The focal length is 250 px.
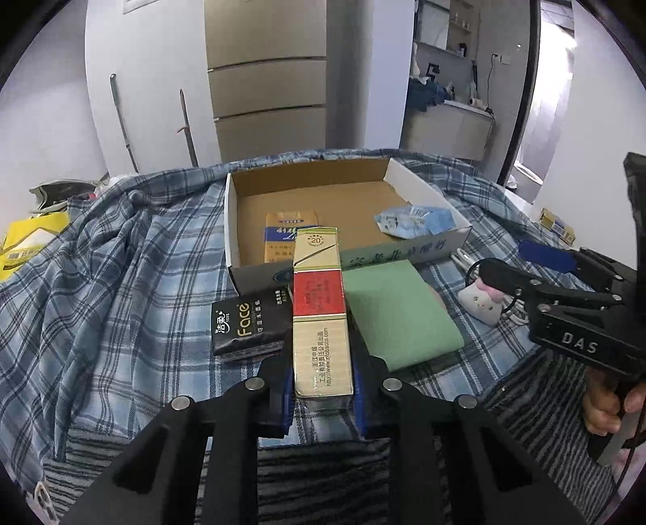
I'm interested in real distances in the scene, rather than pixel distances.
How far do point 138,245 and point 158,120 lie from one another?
1.496 meters

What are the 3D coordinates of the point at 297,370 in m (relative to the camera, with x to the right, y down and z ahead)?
(-0.009, 0.037, 0.088)

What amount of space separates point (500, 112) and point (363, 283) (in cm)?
214.0

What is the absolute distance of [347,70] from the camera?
1.121 metres

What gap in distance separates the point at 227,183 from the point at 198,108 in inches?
54.73

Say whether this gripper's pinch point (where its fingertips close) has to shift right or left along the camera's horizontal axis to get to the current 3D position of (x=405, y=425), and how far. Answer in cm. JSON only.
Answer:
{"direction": "right", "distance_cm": 2.3}

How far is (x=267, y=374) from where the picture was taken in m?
0.082

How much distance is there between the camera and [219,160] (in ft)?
4.536

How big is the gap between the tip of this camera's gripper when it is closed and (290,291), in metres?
0.067

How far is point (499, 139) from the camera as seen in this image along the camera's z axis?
138.5cm

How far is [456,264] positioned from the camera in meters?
0.242

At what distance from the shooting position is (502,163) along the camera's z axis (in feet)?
4.778

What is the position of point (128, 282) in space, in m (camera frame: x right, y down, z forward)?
(-0.210, 0.011, 0.209)

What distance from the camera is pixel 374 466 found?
0.105m

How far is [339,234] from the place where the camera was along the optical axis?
0.268 metres

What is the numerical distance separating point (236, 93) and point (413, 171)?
91.1 cm

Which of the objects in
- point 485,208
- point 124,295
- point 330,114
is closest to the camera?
point 124,295

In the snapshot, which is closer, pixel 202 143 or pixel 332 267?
pixel 332 267

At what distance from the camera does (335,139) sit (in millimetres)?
1540

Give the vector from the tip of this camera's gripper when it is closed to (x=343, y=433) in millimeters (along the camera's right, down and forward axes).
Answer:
(14, 66, 1)

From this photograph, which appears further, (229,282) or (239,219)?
(239,219)

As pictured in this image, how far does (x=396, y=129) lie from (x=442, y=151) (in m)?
0.425

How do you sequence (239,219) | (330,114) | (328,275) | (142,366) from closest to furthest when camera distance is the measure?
(328,275), (142,366), (239,219), (330,114)

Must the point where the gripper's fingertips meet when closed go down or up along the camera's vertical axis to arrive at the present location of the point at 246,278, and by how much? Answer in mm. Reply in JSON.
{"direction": "up", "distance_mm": 30}

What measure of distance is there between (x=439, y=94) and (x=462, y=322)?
4.815 ft

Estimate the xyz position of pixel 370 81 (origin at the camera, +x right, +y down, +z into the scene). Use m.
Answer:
(0.249, -0.984, 0.979)

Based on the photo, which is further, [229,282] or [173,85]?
[173,85]
